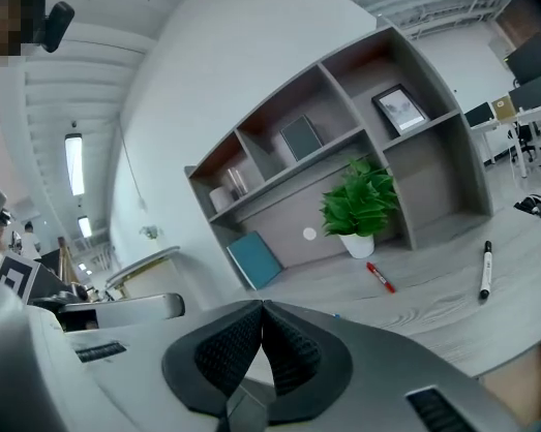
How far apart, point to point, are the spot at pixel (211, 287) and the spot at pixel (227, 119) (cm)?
Going straight from the spot at pixel (211, 287) to the spot at pixel (227, 119) covers 103.0 centimetres.
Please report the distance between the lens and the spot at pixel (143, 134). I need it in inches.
The estimated depth of the spot at pixel (143, 134) from the camera is 39.0 inches.
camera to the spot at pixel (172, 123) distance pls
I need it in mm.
The estimated depth of the spot at pixel (172, 123) from the camera is 790 millimetres.
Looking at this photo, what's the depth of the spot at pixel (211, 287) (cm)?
The camera sees the spot at pixel (211, 287) at a depth of 99.1 centimetres.
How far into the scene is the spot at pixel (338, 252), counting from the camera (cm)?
From where the picture was taken, the spot at pixel (338, 252) is about 54.5 centimetres away.
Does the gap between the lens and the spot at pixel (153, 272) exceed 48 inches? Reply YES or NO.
NO
